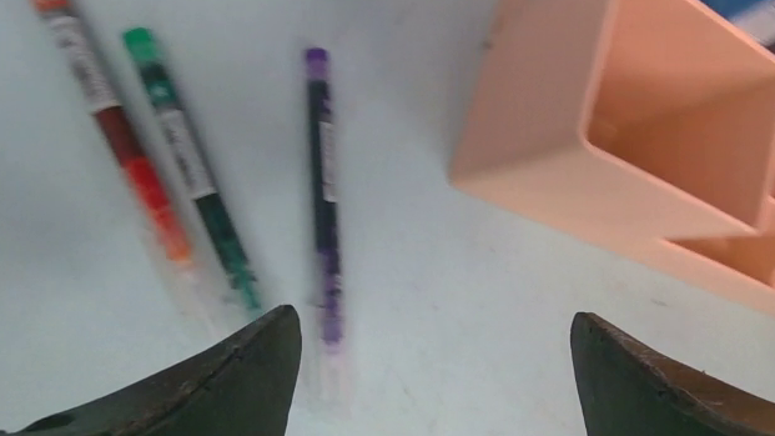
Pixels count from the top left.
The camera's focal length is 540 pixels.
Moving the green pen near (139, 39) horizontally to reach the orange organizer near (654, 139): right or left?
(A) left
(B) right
(B) right

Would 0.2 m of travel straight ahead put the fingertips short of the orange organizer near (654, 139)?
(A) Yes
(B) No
(B) No

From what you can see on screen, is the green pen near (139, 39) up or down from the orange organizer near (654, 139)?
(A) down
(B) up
(B) up

